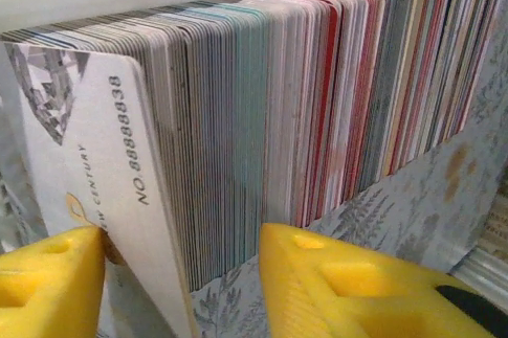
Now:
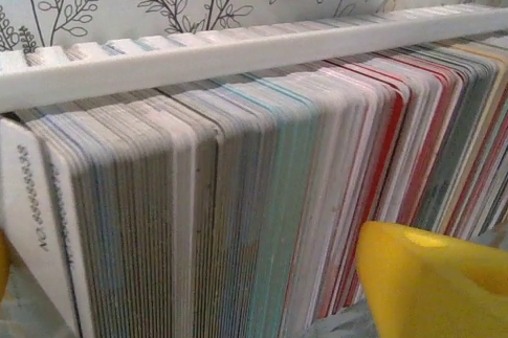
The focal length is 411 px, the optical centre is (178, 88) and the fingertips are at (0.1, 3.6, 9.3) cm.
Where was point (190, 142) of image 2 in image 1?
[163, 42]
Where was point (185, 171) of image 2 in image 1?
[162, 68]
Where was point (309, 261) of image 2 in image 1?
[279, 167]
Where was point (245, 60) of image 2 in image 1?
out of view
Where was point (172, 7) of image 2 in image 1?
out of view
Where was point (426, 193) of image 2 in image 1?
[371, 106]
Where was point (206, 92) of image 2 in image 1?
[172, 14]
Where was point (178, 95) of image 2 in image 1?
[149, 17]
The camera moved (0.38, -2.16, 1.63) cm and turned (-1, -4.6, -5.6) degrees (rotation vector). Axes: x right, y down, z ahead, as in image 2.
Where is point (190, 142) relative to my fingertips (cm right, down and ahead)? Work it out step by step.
In image 1: (163, 42)
Lens distortion: small
Corrected for the turn = (163, 42) rotated by (1, 4.6, 5.6) degrees = (201, 35)
Disparity in y = 35 - 142 = -107 px
Pixels from centre = 35 - 88 = -53 px
Depth = (focal length * move down - pixels from centre * move ahead) / disparity = (411 * (-2.16) - (-53) * 1.63) / (-107) = (-887.76 - (-86.39)) / (-107) = -801.37 / (-107) = 7.5 cm
Right of the camera = (x - centre x) * depth / focal length = (190 - 178) * 7.5 / 411 = 0.2 cm
Down from the camera = (y - centre y) * depth / focal length = (142 - 88) * 7.5 / 411 = 1.0 cm
From the fingertips = (right, down, depth) - fingertips = (0.2, 1.0, 7.5) - (0.1, 3.6, 9.3) = (0.1, -2.6, -1.8) cm
Is that point where the fingertips would close? no
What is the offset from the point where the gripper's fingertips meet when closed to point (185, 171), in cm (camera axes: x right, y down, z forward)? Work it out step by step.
In image 1: (162, 68)
Lens distortion: small
Corrected for the turn = (162, 68) rotated by (1, 4.6, 5.6) degrees = (197, 61)
Disparity in y = 61 - 171 = -110 px
Pixels from centre = 61 - 88 = -27 px
Depth = (focal length * move down - pixels from centre * move ahead) / disparity = (411 * (-2.16) - (-27) * 1.63) / (-110) = (-887.76 - (-44.01)) / (-110) = -843.75 / (-110) = 7.7 cm
Right of the camera = (x - centre x) * depth / focal length = (185 - 178) * 7.7 / 411 = 0.1 cm
Down from the camera = (y - centre y) * depth / focal length = (171 - 88) * 7.7 / 411 = 1.6 cm
From the fingertips = (right, down, depth) - fingertips = (0.1, 1.6, 7.7) - (0.1, 3.6, 9.3) = (0.0, -2.0, -1.6) cm
Is that point where the fingertips would close? no
